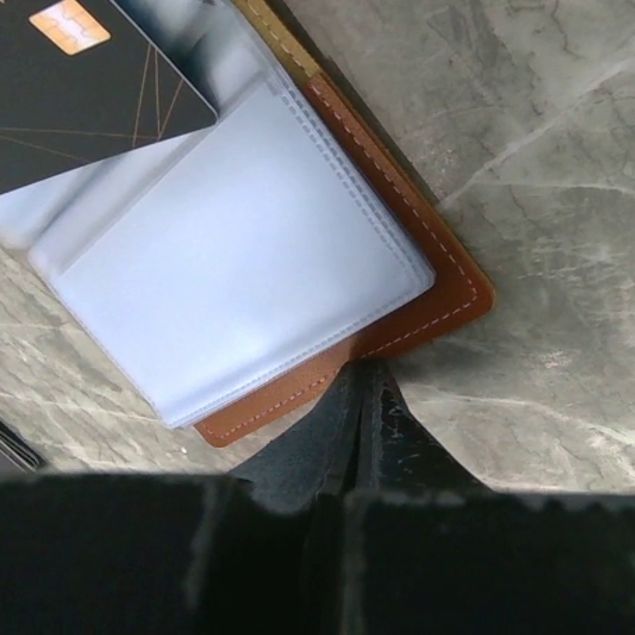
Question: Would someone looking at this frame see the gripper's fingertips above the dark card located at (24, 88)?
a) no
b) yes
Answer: a) no

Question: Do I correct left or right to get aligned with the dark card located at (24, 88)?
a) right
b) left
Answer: b) left

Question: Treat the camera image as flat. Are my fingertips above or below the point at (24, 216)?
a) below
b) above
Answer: a) below

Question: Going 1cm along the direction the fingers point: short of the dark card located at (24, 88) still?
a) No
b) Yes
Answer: b) Yes

